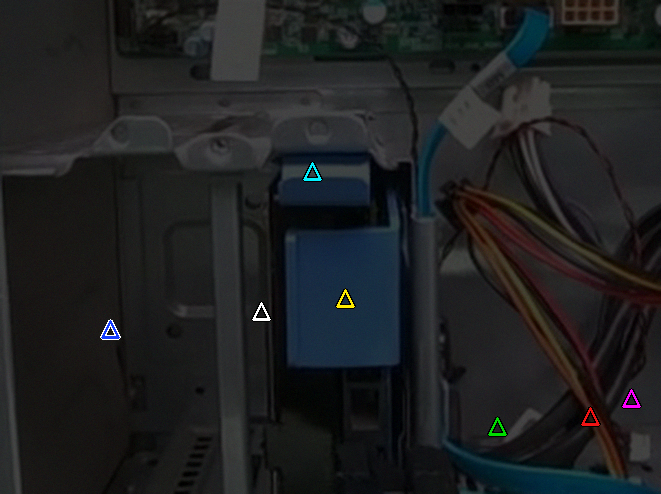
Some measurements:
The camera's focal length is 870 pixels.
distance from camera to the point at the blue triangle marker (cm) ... 31
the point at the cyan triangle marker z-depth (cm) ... 16
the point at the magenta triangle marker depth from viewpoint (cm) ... 33
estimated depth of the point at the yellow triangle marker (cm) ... 16
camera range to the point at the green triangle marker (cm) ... 33
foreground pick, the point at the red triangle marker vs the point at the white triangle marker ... point at the white triangle marker
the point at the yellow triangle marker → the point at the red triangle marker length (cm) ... 12
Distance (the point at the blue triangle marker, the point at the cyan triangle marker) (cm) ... 17
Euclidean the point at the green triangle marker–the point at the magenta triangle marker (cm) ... 5
